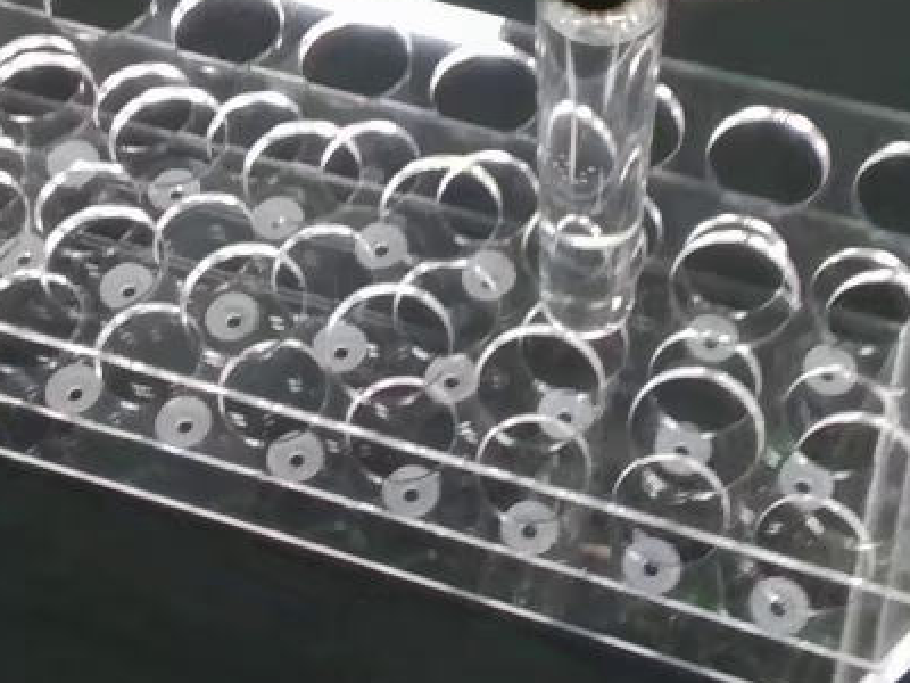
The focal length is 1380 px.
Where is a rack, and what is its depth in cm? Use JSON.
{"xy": [417, 374], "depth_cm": 26.3}
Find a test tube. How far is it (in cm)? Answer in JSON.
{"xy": [594, 192], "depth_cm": 19.8}
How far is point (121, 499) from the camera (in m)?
0.270
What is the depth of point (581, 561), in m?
0.261
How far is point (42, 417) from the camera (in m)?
0.276
